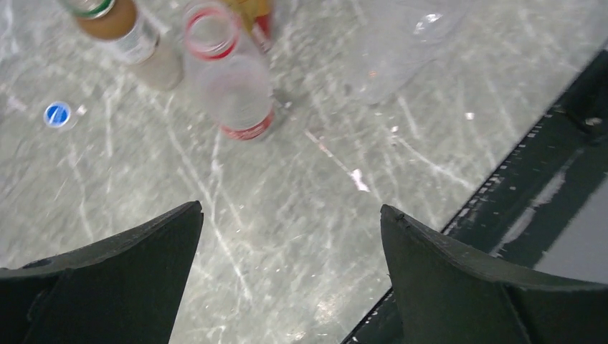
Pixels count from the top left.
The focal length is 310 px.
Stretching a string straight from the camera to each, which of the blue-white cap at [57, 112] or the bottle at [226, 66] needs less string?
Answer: The bottle
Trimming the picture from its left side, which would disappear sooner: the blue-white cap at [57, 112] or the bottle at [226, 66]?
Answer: The blue-white cap
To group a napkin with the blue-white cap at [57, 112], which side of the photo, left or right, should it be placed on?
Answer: Left
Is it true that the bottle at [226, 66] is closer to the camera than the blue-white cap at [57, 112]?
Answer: Yes
